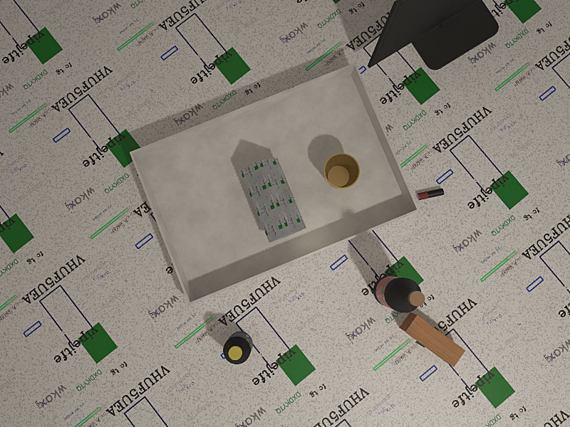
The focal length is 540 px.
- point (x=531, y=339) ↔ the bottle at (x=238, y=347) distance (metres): 0.74
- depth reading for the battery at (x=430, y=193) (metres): 1.38
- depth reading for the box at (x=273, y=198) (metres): 1.29
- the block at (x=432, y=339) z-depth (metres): 1.29
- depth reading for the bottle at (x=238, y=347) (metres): 1.22
